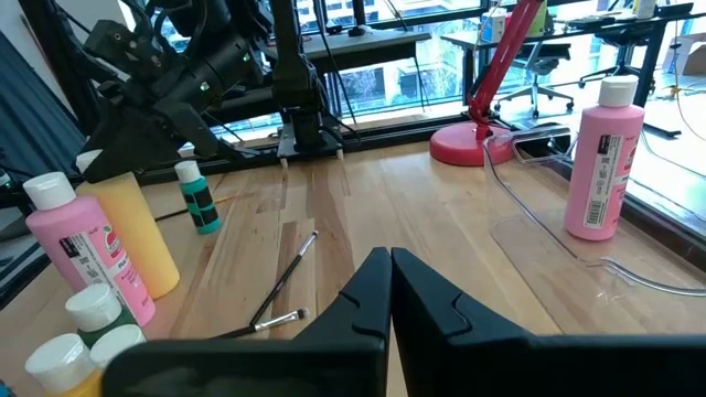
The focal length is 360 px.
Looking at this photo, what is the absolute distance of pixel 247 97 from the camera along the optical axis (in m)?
0.95

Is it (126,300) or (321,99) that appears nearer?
(126,300)

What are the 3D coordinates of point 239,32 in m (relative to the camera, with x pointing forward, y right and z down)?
(0.406, -0.137, -0.190)

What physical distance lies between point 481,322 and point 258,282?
1.194 feet

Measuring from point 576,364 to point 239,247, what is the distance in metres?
0.46

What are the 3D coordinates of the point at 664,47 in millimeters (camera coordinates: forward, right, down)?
(3065, 2632, -1308)

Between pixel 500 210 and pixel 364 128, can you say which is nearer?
pixel 500 210

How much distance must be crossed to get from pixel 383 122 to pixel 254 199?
0.35m

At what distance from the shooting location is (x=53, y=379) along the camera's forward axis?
0.20 meters

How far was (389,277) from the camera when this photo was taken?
0.268ft

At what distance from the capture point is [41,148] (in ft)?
8.09

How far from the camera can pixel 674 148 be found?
2.39 m

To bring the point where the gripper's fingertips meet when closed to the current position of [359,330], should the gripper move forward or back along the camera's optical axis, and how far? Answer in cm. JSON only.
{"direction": "back", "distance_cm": 5.1}

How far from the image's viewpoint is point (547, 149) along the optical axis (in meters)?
0.55

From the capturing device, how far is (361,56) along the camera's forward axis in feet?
3.63

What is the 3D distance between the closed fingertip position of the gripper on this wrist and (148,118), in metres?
0.31

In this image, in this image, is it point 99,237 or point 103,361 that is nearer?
point 103,361

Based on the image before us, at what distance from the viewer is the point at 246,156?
69.0 cm

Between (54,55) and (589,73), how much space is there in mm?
4102

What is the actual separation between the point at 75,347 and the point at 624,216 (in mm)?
521

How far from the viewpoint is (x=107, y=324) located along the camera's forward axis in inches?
9.66

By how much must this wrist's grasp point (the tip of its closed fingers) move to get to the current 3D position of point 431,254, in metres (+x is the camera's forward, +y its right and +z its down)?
(0.290, 0.070, 0.043)

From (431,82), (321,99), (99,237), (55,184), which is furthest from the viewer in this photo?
(431,82)

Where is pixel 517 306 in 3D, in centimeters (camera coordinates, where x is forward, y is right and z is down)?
(32.0, 14.2, 9.6)

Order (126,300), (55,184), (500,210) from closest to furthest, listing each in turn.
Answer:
(55,184) → (126,300) → (500,210)

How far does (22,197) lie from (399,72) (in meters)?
3.15

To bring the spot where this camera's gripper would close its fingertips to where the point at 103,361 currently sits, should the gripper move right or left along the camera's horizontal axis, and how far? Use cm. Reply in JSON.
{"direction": "left", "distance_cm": 15.7}
